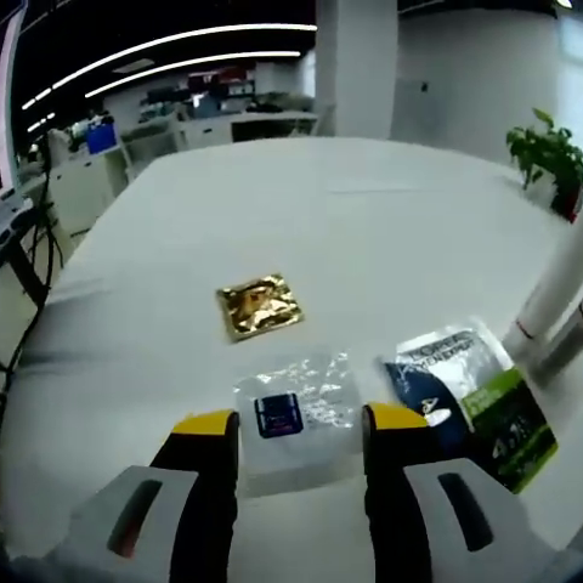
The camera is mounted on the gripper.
[request] More than 100 millimetres wide: is that true of the gold foil sachet?
[reply] Nope
[request] how far away is the white table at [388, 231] from the camera in this shot
I need it in mm.
[reply] Approx. 322 millimetres
[request] Please give distance of the gold foil sachet at [260, 306] from the white table. I need it in mm.
[reply] Approx. 205 millimetres
